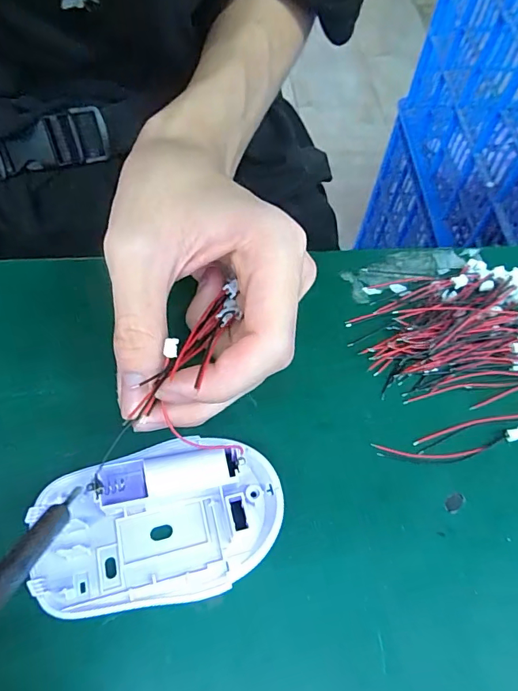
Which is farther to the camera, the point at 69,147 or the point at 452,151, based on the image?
the point at 452,151

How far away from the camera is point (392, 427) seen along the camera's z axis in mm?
200

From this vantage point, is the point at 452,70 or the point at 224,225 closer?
the point at 224,225

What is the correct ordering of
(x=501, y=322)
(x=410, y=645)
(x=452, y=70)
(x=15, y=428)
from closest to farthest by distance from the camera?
(x=410, y=645)
(x=15, y=428)
(x=501, y=322)
(x=452, y=70)

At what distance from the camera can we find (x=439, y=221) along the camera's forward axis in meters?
0.751

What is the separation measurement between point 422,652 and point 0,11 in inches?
13.71

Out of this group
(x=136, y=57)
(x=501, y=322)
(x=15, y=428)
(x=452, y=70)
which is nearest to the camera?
(x=15, y=428)

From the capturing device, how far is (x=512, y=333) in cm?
22.3

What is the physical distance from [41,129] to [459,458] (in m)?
0.318

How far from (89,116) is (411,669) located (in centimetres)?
35.5

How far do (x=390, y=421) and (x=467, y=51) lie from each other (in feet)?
2.243

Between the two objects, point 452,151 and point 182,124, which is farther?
point 452,151

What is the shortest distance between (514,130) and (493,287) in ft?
1.415

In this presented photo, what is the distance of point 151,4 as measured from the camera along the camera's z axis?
0.254 metres

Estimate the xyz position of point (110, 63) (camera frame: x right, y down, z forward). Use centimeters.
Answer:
(-8.9, -16.7, 28.5)

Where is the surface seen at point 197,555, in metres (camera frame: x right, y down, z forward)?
(-0.024, 0.083, 0.165)

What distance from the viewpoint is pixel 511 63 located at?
563mm

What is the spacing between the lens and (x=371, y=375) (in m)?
0.216

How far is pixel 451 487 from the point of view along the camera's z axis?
18.6 cm

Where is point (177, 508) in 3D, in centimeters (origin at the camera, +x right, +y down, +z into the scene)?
(-3.3, 6.8, 17.6)

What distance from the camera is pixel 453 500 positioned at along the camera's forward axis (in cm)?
18.3

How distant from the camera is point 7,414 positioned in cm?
19.7

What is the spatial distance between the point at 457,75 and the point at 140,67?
587 mm
